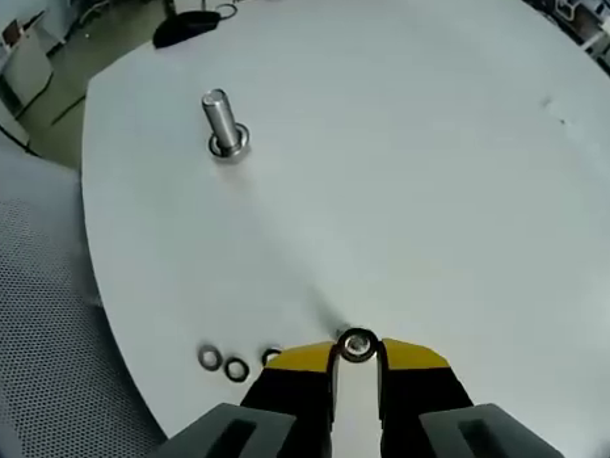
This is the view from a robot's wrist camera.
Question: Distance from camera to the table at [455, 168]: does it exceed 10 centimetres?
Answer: Yes.

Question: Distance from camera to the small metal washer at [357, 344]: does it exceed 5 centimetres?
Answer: Yes.

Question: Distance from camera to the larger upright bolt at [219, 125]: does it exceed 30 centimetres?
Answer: No.

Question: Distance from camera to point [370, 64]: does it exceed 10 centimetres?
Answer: Yes.

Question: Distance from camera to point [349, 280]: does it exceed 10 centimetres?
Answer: Yes.

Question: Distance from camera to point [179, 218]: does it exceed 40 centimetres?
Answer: No.

